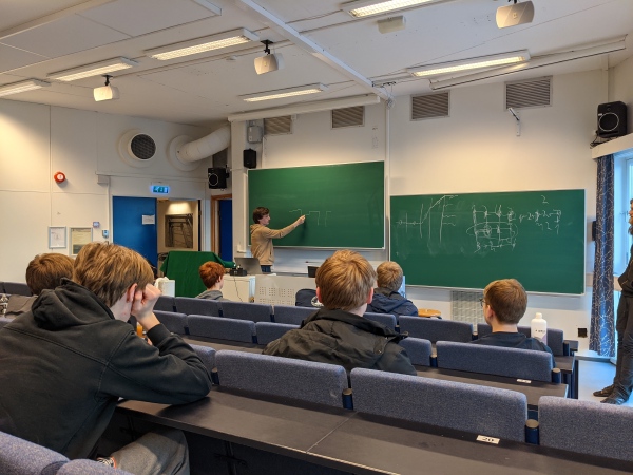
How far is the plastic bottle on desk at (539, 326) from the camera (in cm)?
284.8
